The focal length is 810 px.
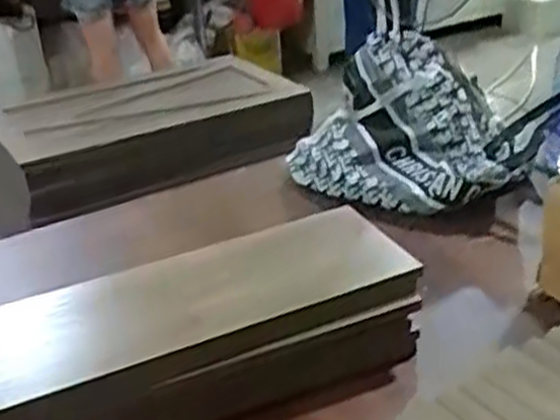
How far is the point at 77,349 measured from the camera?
0.633 metres

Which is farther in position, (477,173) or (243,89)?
(243,89)

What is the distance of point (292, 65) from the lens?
9.444ft

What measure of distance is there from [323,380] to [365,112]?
0.385 metres

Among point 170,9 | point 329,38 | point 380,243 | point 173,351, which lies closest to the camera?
point 173,351

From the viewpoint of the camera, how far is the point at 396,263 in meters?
0.676

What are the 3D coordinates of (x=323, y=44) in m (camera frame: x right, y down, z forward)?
(0.155, -0.592, 2.876)

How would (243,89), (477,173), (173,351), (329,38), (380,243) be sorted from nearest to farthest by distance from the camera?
(173,351) < (380,243) < (477,173) < (243,89) < (329,38)

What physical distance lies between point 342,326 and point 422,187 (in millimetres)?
278

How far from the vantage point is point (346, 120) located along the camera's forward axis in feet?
3.153

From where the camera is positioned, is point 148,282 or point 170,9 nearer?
point 148,282

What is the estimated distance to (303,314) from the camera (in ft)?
2.161

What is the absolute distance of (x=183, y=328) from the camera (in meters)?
0.655

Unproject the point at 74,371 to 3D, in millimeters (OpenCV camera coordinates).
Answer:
(-153, 121, 609)

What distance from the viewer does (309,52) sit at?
9.402 feet

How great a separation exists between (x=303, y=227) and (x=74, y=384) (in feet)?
0.874

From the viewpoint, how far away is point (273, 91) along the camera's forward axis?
1.595 m

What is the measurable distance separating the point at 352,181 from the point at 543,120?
22.1 centimetres

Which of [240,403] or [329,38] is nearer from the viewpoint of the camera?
[240,403]

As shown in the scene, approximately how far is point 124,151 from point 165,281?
87.3 cm

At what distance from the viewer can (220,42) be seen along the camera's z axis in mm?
2638

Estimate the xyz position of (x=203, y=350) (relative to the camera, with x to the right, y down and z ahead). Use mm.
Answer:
(-60, 110, 635)

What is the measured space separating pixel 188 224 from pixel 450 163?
35.3cm
